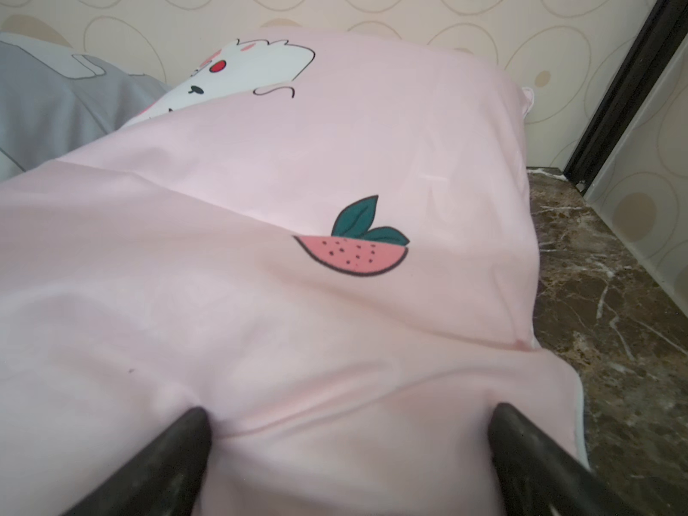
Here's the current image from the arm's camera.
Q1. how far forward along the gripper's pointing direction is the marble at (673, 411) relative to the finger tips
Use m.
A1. roughly 0.068 m

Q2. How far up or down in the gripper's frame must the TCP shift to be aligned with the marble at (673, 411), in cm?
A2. down 8.3 cm

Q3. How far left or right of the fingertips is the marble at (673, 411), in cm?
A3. right 21.5 cm

